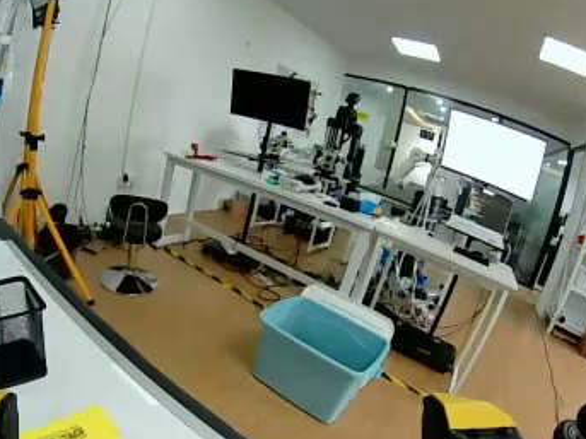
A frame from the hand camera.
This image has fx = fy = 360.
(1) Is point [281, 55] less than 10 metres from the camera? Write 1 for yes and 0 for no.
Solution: 1
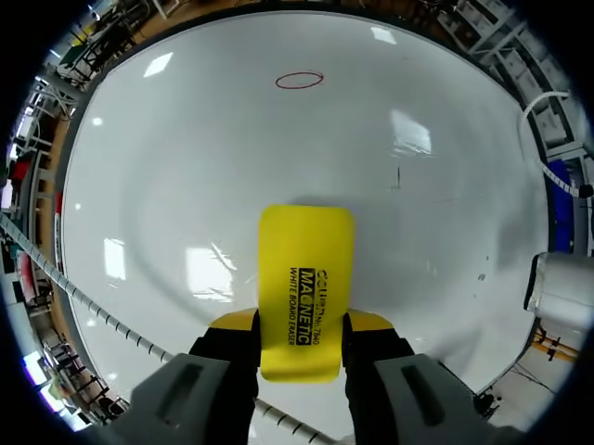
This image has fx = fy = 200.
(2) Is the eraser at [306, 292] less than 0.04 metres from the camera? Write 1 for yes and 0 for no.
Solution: 0
